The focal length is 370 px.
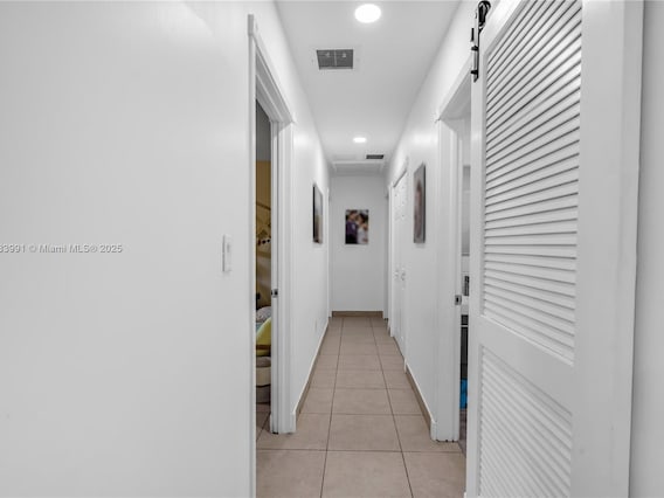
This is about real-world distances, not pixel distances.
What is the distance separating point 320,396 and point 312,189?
1872 millimetres

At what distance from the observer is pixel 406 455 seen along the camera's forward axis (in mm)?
2168

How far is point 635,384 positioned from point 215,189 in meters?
1.12

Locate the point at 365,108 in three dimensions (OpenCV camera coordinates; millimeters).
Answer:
(313, -1302, 3389)

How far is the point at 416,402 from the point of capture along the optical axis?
288 centimetres

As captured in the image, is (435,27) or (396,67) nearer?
(435,27)

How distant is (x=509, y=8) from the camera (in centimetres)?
109

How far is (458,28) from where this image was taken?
6.26 ft

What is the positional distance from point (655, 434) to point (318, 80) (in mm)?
2815

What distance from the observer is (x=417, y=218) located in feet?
9.61

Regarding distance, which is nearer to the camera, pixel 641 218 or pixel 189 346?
pixel 641 218

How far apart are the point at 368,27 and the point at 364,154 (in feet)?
9.61

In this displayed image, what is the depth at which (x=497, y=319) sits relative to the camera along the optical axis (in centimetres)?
119

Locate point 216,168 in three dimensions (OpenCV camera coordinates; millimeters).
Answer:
(-349, -243, 1133)

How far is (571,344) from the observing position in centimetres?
80

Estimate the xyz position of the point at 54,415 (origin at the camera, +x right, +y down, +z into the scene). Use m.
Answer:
(-0.40, 0.24, 0.55)

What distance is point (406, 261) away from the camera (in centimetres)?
367

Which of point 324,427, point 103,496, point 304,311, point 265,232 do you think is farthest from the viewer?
point 265,232

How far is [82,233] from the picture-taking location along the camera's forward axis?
59 centimetres

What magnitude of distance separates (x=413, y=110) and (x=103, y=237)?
3.13 metres

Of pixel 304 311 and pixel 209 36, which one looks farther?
pixel 304 311

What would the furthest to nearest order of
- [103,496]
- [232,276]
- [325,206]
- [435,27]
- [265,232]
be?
[325,206] → [265,232] → [435,27] → [232,276] → [103,496]

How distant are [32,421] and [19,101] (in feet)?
1.40
